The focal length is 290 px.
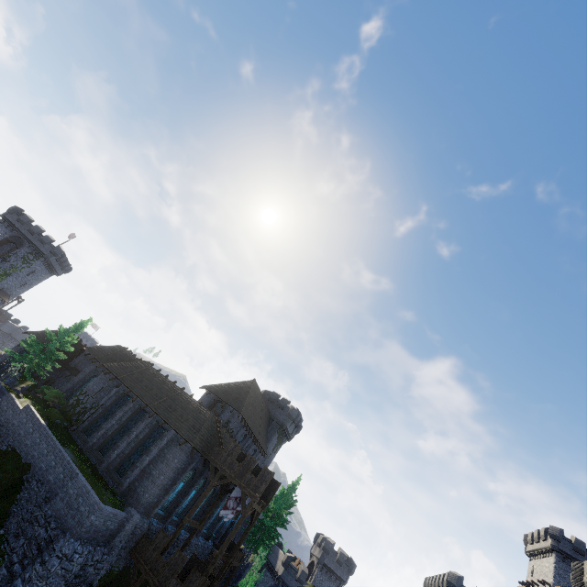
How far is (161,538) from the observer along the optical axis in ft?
75.5

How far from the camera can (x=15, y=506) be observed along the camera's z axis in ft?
65.1

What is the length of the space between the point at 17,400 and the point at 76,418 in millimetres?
5217

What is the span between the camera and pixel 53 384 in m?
36.6

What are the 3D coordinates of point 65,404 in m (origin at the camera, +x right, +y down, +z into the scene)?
(-23.94, 11.61, 30.83)

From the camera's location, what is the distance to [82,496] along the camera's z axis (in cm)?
1989

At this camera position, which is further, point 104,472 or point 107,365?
point 107,365

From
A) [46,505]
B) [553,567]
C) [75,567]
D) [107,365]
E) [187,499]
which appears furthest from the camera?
[553,567]

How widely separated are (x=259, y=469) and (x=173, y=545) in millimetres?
10798

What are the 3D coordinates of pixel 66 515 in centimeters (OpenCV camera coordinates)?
(-1485, 1455, 1920)

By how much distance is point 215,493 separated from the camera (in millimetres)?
32469

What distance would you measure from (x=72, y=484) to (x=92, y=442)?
7138 millimetres

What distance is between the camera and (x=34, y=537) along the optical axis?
1834 centimetres

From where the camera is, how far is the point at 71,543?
1791cm

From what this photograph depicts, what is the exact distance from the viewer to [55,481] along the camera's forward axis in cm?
2092

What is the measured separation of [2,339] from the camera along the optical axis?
7706cm

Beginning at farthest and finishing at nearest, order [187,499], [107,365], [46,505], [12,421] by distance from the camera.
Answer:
[107,365], [187,499], [12,421], [46,505]

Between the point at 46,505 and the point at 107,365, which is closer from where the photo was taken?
the point at 46,505

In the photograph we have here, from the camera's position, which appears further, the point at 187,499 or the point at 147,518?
the point at 187,499

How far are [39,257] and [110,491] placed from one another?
2030 inches

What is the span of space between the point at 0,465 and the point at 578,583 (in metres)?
41.0

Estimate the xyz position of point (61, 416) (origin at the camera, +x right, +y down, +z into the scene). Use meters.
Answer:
(-23.41, 12.47, 29.67)

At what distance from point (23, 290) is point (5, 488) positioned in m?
54.2
